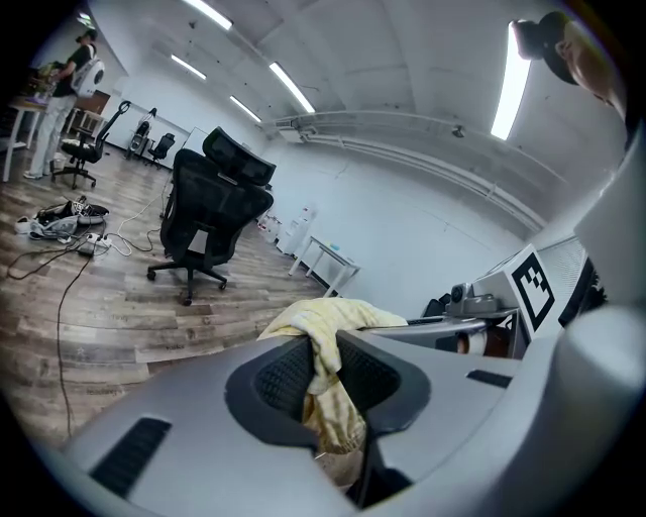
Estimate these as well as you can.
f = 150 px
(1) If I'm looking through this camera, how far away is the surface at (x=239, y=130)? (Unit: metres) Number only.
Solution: 4.06
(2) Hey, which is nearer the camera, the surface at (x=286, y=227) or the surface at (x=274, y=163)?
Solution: surface at (x=286, y=227)
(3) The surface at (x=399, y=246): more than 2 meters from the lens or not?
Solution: Yes
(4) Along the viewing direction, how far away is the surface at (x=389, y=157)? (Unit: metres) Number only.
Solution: 2.32
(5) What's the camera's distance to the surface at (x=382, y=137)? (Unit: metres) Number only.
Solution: 2.64
